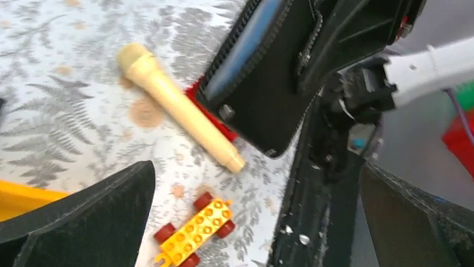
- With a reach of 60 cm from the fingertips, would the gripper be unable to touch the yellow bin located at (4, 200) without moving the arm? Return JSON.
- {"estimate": false}
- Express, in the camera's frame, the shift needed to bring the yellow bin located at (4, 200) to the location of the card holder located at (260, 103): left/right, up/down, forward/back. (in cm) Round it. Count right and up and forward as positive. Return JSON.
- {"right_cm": 26, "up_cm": 9, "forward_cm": -17}
